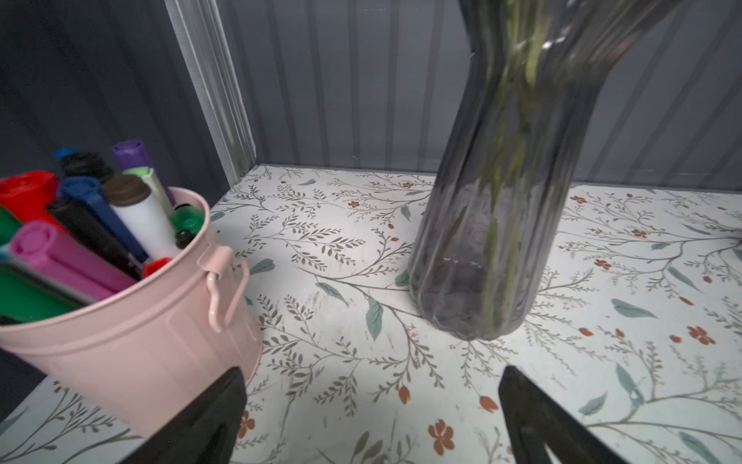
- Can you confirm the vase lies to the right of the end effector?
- yes
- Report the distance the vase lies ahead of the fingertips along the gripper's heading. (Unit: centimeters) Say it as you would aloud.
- six centimetres
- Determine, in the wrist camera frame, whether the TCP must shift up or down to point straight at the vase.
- up
